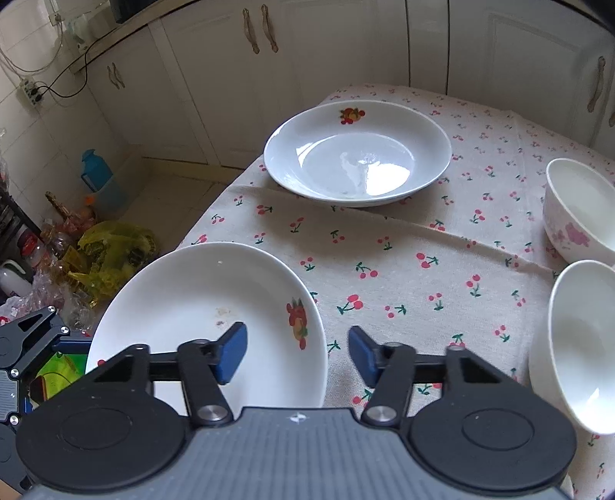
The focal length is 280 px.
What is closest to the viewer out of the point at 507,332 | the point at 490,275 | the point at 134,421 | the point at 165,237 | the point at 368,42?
the point at 134,421

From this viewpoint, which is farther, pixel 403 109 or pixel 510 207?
pixel 403 109

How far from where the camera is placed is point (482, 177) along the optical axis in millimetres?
234

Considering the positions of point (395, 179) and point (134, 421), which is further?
point (395, 179)

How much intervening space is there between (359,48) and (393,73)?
0.095 meters

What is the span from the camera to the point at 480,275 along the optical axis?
179 mm

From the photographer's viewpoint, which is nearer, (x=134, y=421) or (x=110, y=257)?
(x=134, y=421)

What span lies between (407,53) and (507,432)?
2.179 ft

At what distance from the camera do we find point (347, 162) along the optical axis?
0.276m

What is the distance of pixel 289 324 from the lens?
17.5 cm

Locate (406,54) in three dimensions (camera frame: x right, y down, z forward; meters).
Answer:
(0.232, -0.448, 0.457)

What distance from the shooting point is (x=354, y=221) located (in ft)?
0.759

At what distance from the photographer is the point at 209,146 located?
1.054m

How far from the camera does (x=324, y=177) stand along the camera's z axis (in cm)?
27.0

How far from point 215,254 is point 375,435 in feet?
0.578

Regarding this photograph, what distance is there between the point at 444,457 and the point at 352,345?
0.264 ft

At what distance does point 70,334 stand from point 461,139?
0.440 meters

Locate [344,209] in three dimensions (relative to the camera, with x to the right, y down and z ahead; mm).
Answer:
(39, -46, 238)

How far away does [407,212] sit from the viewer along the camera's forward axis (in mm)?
227

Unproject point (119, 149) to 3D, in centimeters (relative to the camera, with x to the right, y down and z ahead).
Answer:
(-102.8, -66.0, 132.0)

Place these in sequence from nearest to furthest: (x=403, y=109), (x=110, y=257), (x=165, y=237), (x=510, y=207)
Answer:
(x=510, y=207) → (x=403, y=109) → (x=110, y=257) → (x=165, y=237)

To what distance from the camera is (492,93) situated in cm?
41.9

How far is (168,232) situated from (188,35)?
788mm
